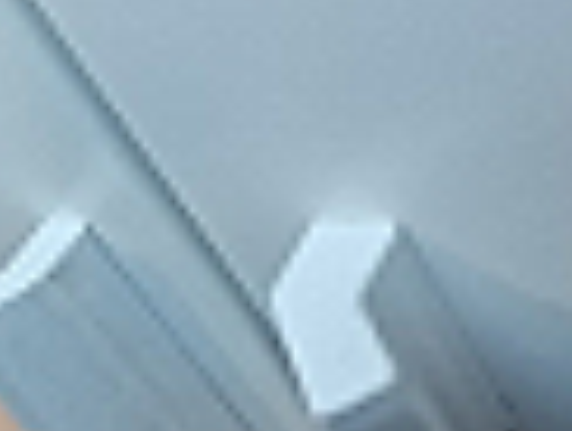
**I need to know: is the surface at x=164, y=135 over 70 millimeters from the camera?**
yes

**Which is nearer to the camera, would you say: the surface at x=220, y=257 or the surface at x=426, y=60?**
the surface at x=426, y=60

**what is distance of the surface at x=286, y=229 to the camera
Use millimetres.**
121 millimeters

